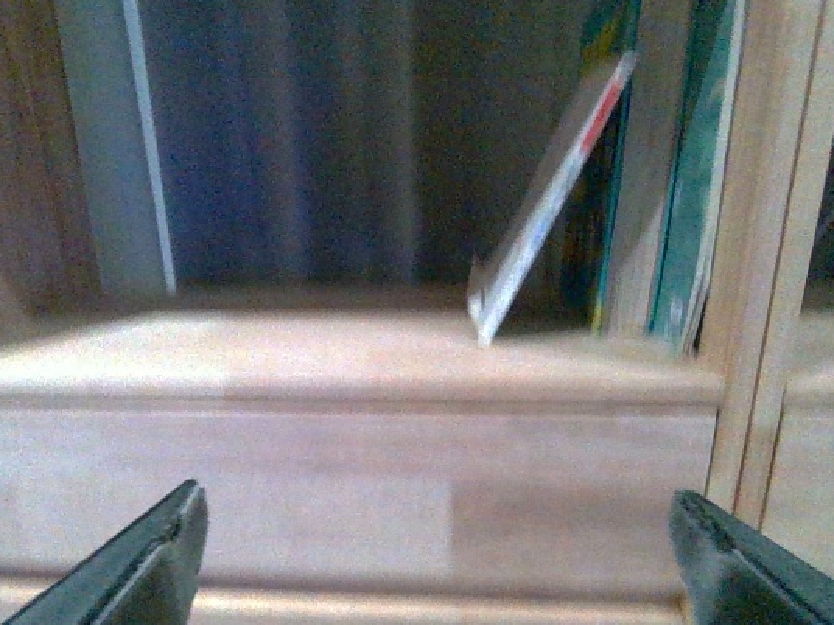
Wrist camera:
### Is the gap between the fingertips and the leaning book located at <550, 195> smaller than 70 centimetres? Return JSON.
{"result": true}

